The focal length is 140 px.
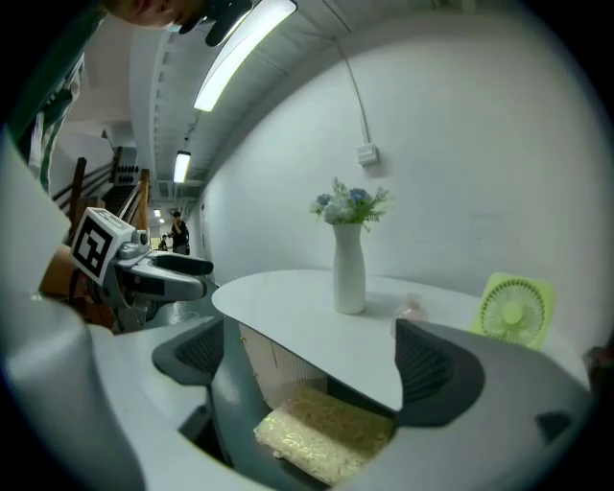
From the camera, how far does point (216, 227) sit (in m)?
2.258

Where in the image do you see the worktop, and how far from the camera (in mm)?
(279, 298), 479 mm

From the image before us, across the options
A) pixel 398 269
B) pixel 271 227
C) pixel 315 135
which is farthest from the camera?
pixel 271 227

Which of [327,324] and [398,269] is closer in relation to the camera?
[327,324]

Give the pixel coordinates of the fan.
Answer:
(513,310)

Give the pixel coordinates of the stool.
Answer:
[326,432]

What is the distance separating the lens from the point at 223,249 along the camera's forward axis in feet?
6.805

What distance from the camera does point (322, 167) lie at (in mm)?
789

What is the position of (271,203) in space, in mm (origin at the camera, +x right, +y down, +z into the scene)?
(-295, -347, 1142)

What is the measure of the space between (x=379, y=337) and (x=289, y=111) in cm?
147.3

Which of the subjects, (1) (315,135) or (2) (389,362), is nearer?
(2) (389,362)

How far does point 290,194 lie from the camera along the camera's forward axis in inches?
38.83

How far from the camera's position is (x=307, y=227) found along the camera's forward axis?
90.8cm

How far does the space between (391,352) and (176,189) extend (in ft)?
15.080

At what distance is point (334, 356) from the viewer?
0.218 m

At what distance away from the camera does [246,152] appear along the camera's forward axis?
141.3cm

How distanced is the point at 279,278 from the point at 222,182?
2072mm

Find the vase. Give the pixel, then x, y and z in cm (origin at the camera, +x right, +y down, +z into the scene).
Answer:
(350, 269), at (10.7, 5.9, 34.7)

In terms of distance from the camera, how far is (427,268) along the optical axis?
0.499 meters

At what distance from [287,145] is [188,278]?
1156 mm

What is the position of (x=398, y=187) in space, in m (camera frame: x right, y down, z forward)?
(0.398, -0.256, 0.547)
